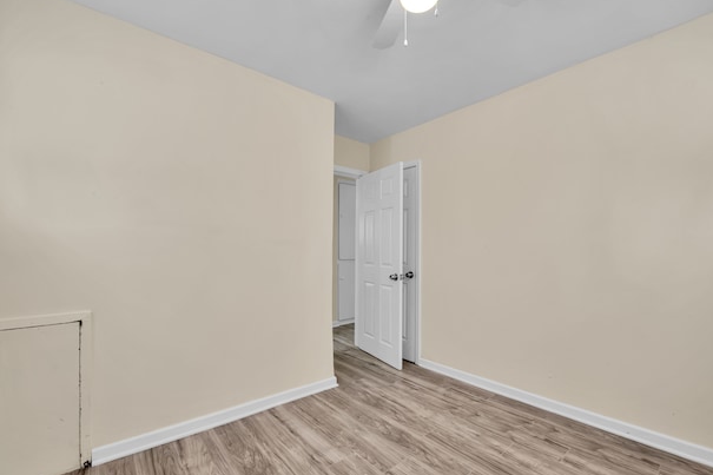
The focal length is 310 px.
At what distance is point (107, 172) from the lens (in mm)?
1843

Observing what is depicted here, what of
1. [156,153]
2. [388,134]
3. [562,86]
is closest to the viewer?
[156,153]

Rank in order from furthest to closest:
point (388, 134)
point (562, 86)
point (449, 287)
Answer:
point (388, 134), point (449, 287), point (562, 86)

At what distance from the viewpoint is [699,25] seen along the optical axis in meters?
1.83

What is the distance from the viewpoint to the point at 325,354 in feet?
9.05

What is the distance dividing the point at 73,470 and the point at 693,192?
12.7 feet

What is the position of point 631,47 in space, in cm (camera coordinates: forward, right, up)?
(205, 180, 124)

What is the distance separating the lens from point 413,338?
11.2 ft

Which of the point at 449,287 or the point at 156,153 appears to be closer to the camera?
the point at 156,153

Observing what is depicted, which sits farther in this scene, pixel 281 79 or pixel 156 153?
pixel 281 79

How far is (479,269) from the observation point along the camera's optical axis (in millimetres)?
2837

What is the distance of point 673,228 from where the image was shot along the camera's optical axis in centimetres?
189

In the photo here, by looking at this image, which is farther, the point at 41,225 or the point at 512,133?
the point at 512,133

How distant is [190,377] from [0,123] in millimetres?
1717

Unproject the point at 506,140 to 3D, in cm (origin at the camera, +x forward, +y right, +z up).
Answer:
(268, 128, 83)

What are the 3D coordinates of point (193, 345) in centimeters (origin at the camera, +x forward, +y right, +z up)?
(209, -109, -73)

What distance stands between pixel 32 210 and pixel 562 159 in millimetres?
3355

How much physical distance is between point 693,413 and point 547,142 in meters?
1.94

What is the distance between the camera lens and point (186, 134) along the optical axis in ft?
6.93

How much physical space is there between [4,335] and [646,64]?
3969mm

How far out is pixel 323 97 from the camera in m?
2.79

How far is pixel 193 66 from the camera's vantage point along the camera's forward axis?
2148 millimetres

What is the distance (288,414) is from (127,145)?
2106 millimetres
